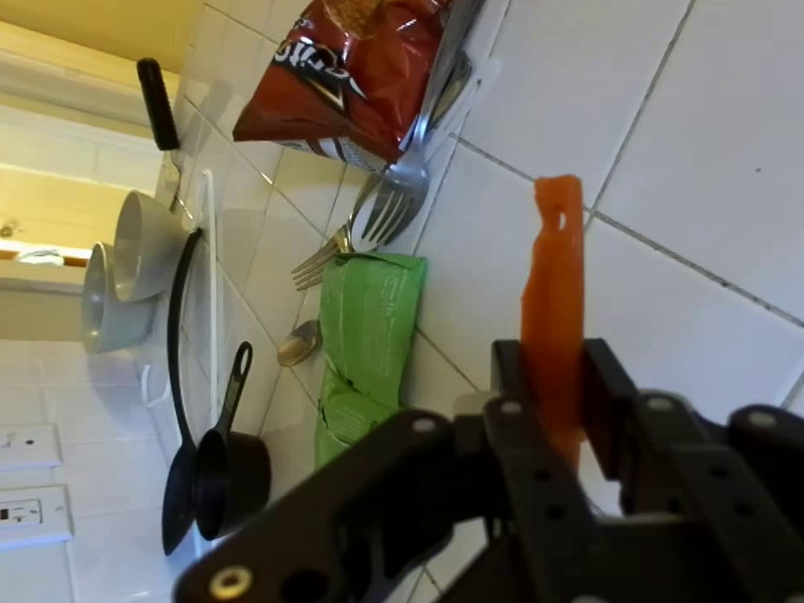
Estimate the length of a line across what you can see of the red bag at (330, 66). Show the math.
True span: about 9.2 cm
Opposite edges: (276, 51), (423, 92)
Apparent span = sqrt((423 - 276)^2 + (92 - 51)^2) = 153 px
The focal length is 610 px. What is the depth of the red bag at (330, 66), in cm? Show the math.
Distance = focal length * true span / apparent span = 610 * 9.2 / 153 = 36.7 cm
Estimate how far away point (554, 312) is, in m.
0.158
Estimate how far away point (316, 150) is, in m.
0.405
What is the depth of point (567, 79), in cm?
30.6
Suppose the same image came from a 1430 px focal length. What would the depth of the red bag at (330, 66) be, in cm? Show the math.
Distance = focal length * true span / apparent span = 1430 * 9.2 / 153 = 86.0 cm
